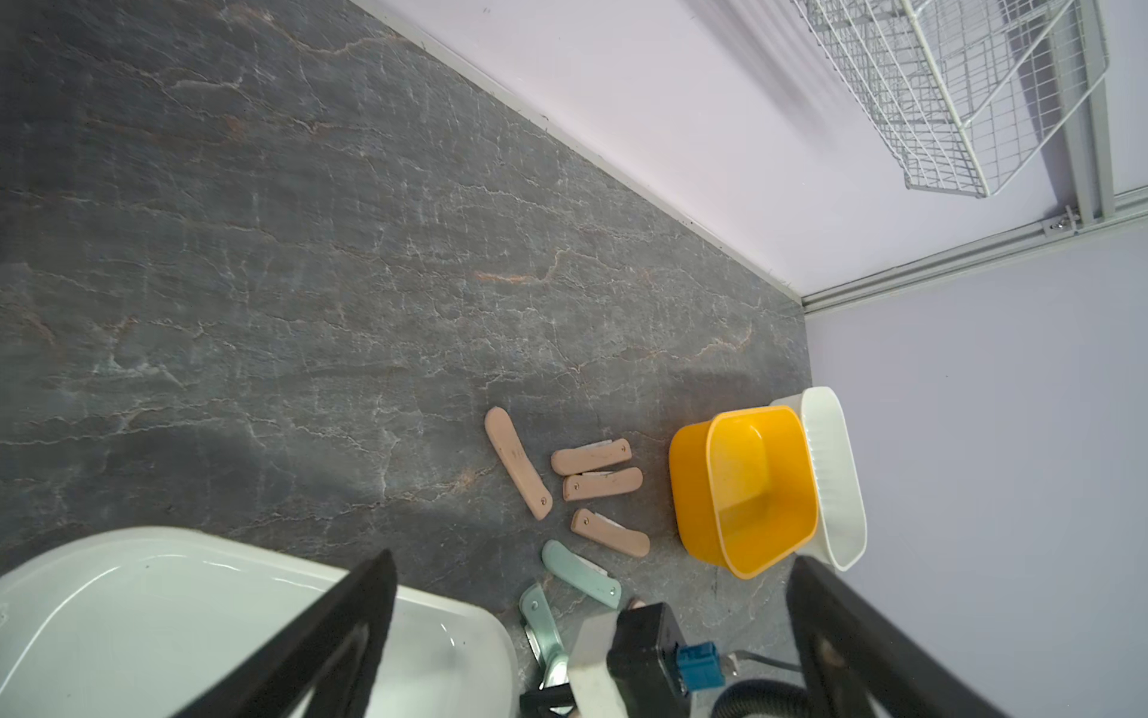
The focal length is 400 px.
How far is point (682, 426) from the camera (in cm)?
51.2
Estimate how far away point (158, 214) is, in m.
0.242
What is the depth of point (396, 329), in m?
0.315
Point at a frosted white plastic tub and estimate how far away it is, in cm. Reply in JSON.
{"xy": [827, 435], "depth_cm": 65.9}
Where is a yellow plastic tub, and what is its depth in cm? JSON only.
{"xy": [739, 457], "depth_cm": 56.9}
